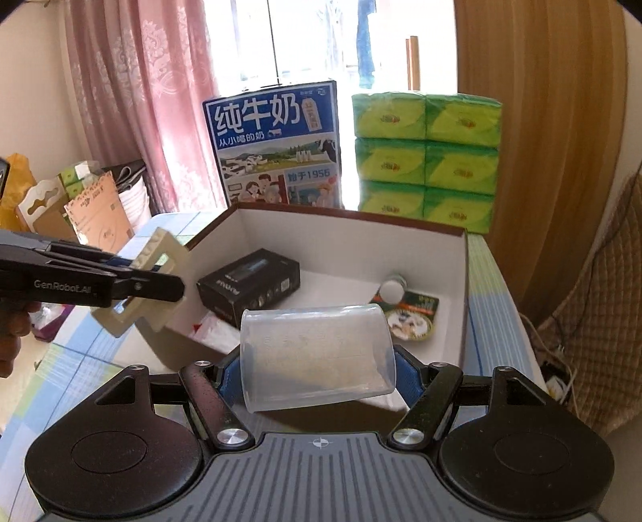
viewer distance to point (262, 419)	29.5cm
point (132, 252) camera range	60.8cm
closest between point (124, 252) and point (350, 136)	point (350, 136)
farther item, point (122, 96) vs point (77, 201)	point (122, 96)
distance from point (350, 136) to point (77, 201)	112.7cm
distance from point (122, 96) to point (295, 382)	183.4cm
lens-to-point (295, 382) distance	11.9cm
